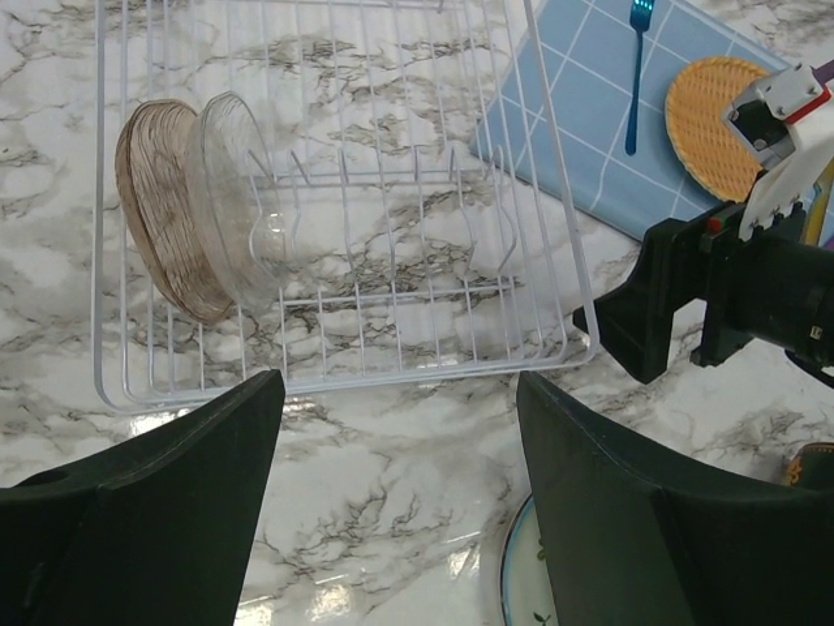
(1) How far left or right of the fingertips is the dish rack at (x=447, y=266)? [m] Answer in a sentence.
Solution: Seen from the wrist camera, the dish rack at (x=447, y=266) is offset from the fingertips by 0.031 m to the right.
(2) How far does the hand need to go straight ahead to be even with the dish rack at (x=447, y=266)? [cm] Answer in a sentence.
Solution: Along the tool axis, the dish rack at (x=447, y=266) sits beyond the tool tip by 24.5 cm.
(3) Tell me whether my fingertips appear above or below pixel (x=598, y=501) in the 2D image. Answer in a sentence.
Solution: The fingertips appear above pixel (x=598, y=501) in the 2D image.
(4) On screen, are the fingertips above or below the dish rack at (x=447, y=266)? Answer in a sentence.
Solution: In the shot, the fingertips are below the dish rack at (x=447, y=266).
